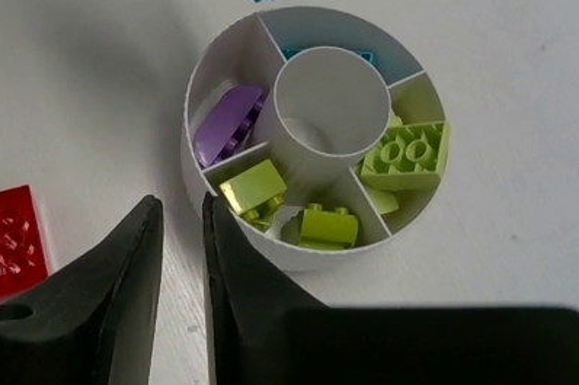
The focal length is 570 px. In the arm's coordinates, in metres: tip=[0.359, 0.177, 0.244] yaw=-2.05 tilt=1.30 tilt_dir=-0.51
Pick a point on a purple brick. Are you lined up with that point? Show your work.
Purple brick: at (221, 131)
Going straight down, the gripper lands at: (154, 315)
Gap right in the image ≈ 0.033 m
Gap up in the image ≈ 0.099 m
Image right, in the arm's axes = (cos(yaw), sin(yaw)) = (cos(-2.05), sin(-2.05)) = (-0.461, -0.887)
Image up, in the arm's axes = (-sin(yaw), cos(yaw)) = (0.887, -0.461)
Move = gap right × image right + gap up × image up = 0.033 × (-0.461, -0.887) + 0.099 × (0.887, -0.461) = (0.073, -0.075) m
Target = tip + move = (0.359, 0.177) + (0.073, -0.075) = (0.432, 0.102) m
Distance to move = √(0.073² + (-0.075)²) = 0.105 m
Lined up (within 0.02 m)? 0.105 ≥ 0.02, so no
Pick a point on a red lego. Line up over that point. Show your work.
Red lego: at (8, 211)
Going straight down, the gripper lands at: (154, 315)
Gap right in the image ≈ -0.094 m
Gap up in the image ≈ 0.058 m
Image right, in the arm's axes = (cos(yaw), sin(yaw)) = (cos(-2.05), sin(-2.05)) = (-0.461, -0.887)
Image up, in the arm's axes = (-sin(yaw), cos(yaw)) = (0.887, -0.461)
Move = gap right × image right + gap up × image up = -0.094 × (-0.461, -0.887) + 0.058 × (0.887, -0.461) = (0.095, 0.057) m
Target = tip + move = (0.359, 0.177) + (0.095, 0.057) = (0.454, 0.234) m
Distance to move = √(0.095² + 0.057²) = 0.111 m
Lined up before the move (within 0.02 m)? 0.111 ≥ 0.02, so no
